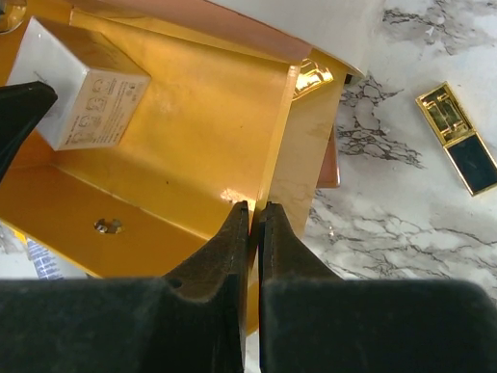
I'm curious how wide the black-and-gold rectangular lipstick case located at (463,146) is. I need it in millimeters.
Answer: The real-world width of the black-and-gold rectangular lipstick case located at (463,146) is close to 21 mm.
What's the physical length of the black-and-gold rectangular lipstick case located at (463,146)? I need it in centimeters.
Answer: Taking its longest dimension, the black-and-gold rectangular lipstick case located at (463,146) measures about 7.3 cm.
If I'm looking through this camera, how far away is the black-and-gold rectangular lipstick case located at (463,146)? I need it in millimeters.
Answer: The z-distance from the camera to the black-and-gold rectangular lipstick case located at (463,146) is 243 mm.
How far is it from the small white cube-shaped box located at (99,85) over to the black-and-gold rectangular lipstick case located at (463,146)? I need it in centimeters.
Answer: A string stretched from the small white cube-shaped box located at (99,85) to the black-and-gold rectangular lipstick case located at (463,146) would measure 22.5 cm.
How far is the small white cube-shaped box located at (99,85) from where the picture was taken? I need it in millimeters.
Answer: Relative to the camera, the small white cube-shaped box located at (99,85) sits at a depth of 211 mm.
